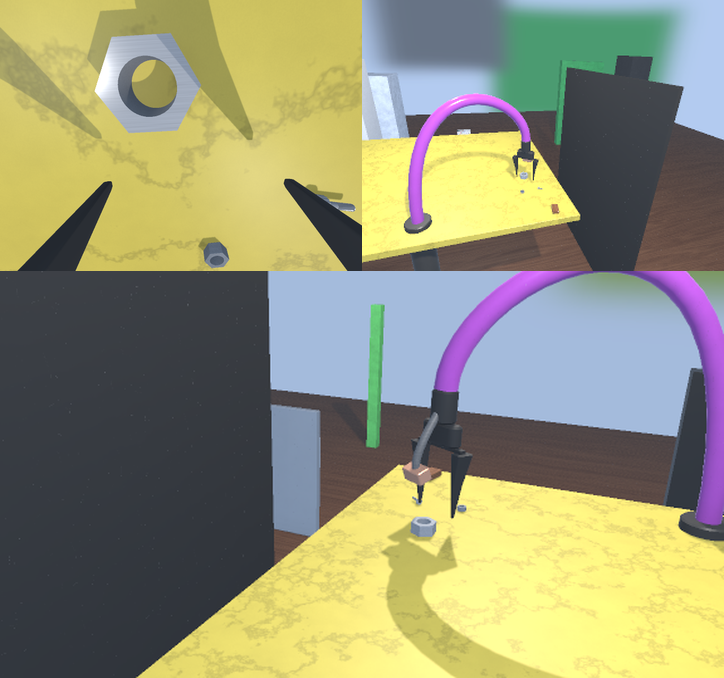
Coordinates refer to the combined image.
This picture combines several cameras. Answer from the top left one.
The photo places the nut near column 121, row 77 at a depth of 7.1 centimeters.
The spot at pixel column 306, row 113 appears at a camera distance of 9.3 centimeters.
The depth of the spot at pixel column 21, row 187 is 11.1 centimeters.
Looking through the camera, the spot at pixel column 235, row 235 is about 12.6 centimeters away.
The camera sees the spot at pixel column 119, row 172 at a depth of 10.6 centimeters.
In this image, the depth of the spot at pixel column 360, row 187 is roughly 11.0 centimeters.
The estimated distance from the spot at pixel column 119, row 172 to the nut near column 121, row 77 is 6.2 centimeters.
